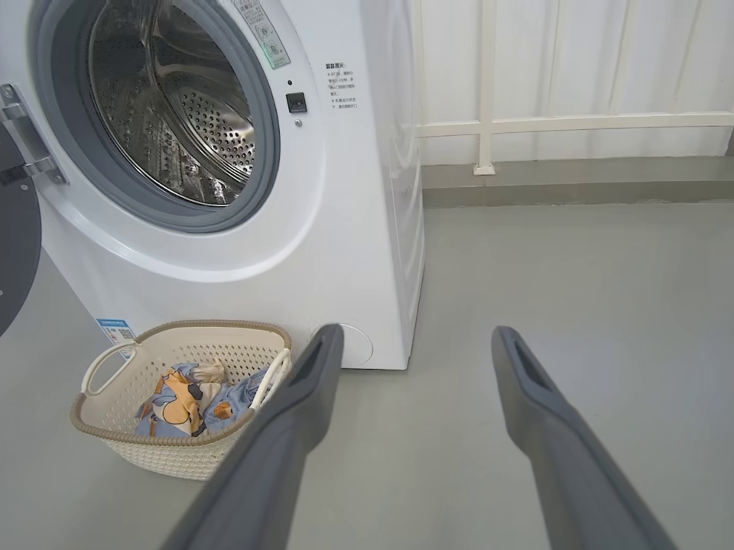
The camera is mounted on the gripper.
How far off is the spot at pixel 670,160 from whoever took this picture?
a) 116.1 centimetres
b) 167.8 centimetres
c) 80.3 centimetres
a)
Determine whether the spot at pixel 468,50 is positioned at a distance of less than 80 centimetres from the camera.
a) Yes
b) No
b)
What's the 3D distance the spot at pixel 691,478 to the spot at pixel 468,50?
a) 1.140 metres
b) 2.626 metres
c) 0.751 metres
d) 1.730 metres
a)
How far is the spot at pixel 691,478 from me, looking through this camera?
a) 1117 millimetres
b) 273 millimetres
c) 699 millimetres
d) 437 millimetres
d)
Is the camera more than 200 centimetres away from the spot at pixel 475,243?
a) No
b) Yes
a)
